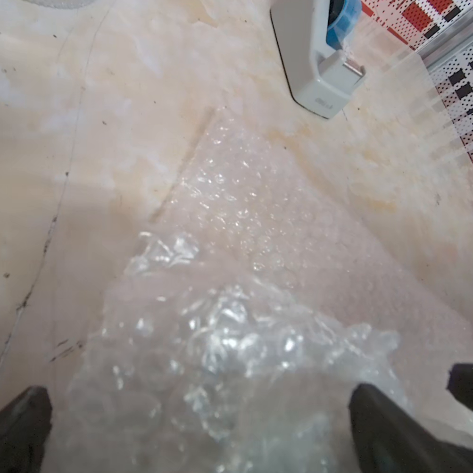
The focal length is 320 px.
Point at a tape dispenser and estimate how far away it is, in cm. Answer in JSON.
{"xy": [318, 40], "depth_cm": 25.9}
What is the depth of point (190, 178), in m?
0.173
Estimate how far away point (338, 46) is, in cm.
27.2
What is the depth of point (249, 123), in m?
0.221
